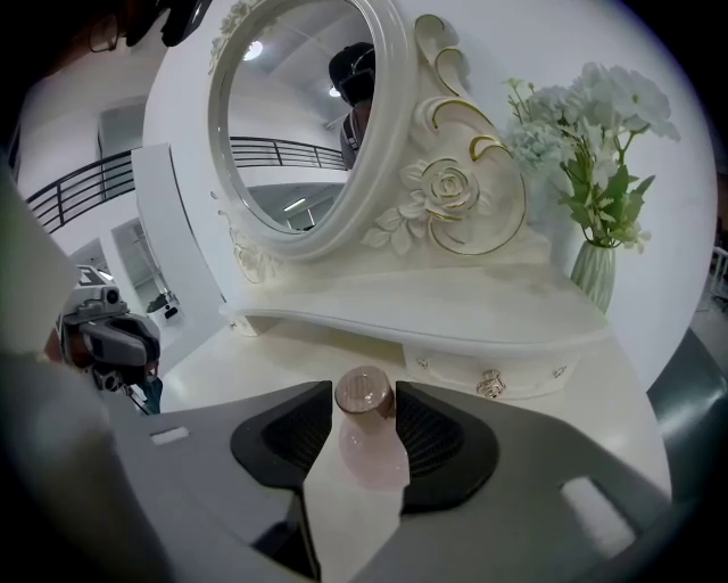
the point at (x=304, y=320) z-depth: 0.23 m
the point at (x=353, y=276) z-depth: 0.29 m
the point at (x=328, y=190) z-depth: 4.95 m
the knob near (x=491, y=386) z-depth: 0.11 m
the point at (x=471, y=376) z-depth: 0.13 m
the point at (x=377, y=335) z-depth: 0.15 m
camera-to-point at (x=510, y=375) distance: 0.11 m
